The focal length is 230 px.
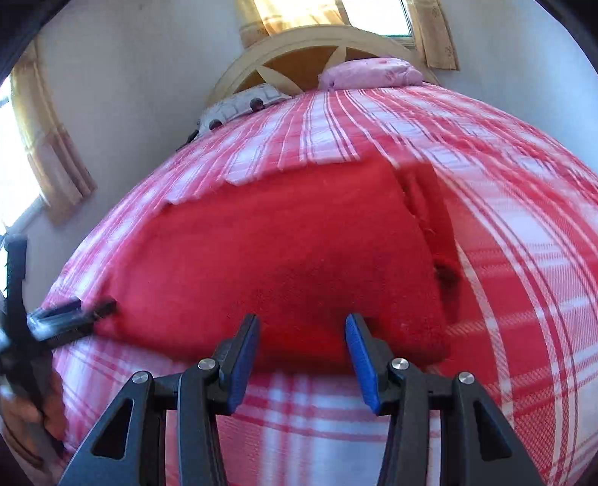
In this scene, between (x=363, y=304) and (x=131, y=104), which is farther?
(x=131, y=104)

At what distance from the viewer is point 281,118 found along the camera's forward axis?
29.58 inches

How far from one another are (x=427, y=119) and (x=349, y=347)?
0.524 meters

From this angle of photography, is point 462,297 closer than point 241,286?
Yes

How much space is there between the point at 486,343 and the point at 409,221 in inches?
3.40

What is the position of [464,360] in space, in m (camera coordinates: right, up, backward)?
(0.084, -0.057, -0.084)

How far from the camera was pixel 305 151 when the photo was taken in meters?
0.392

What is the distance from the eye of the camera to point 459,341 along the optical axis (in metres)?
0.092

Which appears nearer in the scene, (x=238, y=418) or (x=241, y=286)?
(x=238, y=418)

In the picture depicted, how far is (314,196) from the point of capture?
0.673 feet

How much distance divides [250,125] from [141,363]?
2.926 feet

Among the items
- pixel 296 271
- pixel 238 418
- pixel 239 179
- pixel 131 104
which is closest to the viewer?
pixel 238 418

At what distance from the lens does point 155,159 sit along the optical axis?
168.7 centimetres

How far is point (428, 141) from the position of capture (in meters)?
0.310

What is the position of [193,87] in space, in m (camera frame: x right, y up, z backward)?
(-0.870, 1.306, -1.469)

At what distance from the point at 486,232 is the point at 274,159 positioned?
1.167 ft

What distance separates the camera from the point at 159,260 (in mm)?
216

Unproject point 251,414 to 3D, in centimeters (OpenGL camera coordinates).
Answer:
(-2.5, -8.8, -9.5)

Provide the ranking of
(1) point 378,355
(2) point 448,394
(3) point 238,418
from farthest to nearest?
(3) point 238,418 → (1) point 378,355 → (2) point 448,394

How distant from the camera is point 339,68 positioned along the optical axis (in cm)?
104.3

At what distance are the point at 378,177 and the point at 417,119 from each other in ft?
1.207

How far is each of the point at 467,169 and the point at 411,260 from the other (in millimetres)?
203

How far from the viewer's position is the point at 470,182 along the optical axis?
0.638ft
